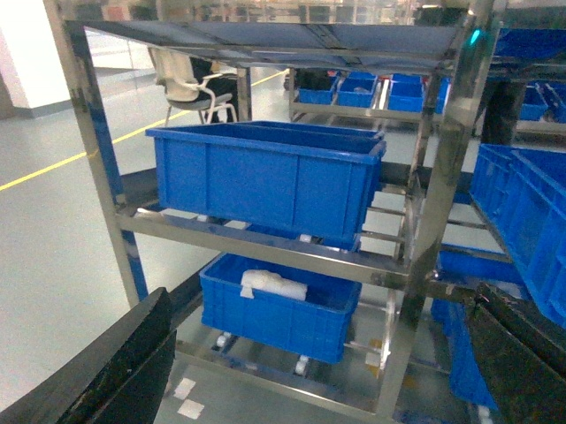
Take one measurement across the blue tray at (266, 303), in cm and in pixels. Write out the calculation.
True size: about 40.9 cm
Opposite edges: (203, 287), (348, 324)
Apparent size = sqrt((348 - 203)^2 + (324 - 287)^2) = 150 px
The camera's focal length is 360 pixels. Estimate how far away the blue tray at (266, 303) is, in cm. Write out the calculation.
Distance = focal length * true size / apparent size = 360 * 40.9 / 150 = 98.2 cm
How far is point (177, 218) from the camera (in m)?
0.776
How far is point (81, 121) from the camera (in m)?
0.691
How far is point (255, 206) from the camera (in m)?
0.734
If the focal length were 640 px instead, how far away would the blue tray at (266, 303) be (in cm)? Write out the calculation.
Distance = focal length * true size / apparent size = 640 * 40.9 / 150 = 174.5 cm
